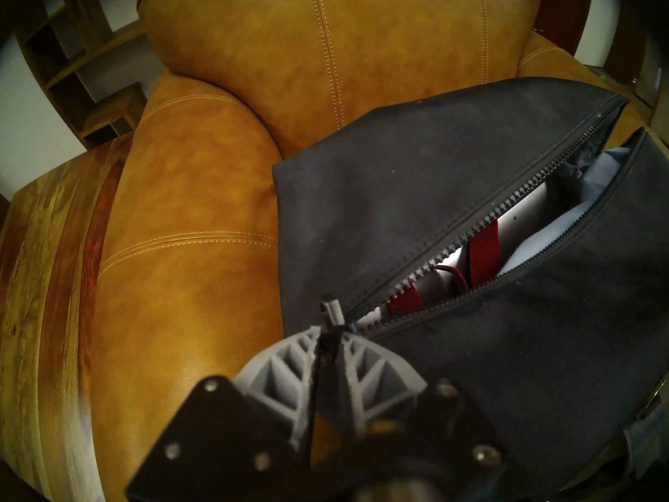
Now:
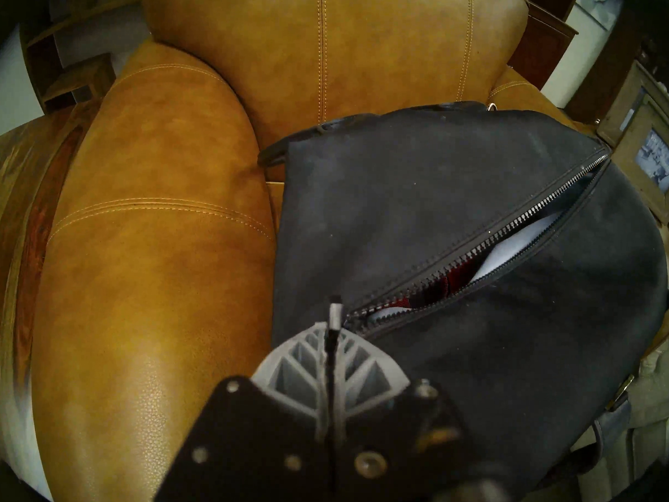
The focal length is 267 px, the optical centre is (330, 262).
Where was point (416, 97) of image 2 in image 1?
[437, 82]
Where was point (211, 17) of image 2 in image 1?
[215, 43]
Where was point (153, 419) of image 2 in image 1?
hidden
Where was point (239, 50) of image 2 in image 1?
[249, 71]
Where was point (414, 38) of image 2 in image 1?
[424, 22]
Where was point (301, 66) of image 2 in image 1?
[311, 74]
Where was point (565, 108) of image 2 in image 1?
[604, 66]
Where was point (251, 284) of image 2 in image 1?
[276, 305]
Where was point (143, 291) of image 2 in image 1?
[179, 323]
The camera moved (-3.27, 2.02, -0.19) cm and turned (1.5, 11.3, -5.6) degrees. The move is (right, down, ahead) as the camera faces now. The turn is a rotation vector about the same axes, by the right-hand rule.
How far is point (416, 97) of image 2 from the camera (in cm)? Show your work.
Match in image 1: (437, 82)
Lens distortion: too large to triangulate
Depth by eye ≈ 45.9 cm
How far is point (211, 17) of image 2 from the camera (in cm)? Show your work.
Match in image 1: (215, 43)
Lens distortion: too large to triangulate
Depth by eye ≈ 32.9 cm
